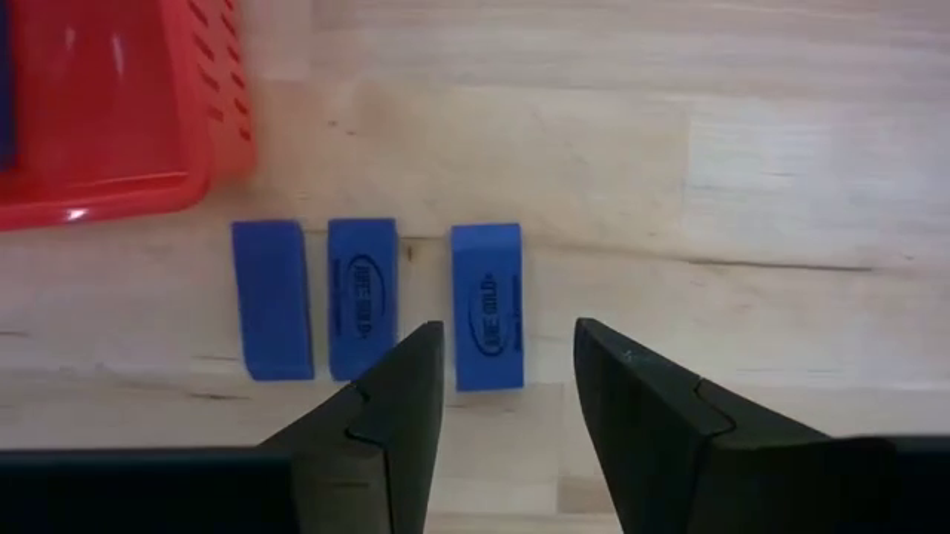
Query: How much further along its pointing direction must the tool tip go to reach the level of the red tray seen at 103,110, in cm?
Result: 5.4 cm along the approach axis.
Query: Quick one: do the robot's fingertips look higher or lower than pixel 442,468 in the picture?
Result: The robot's fingertips are higher in the picture.
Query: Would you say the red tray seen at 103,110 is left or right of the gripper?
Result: I'm going with left.
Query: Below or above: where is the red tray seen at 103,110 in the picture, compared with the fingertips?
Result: The red tray seen at 103,110 appears above the fingertips in the picture.
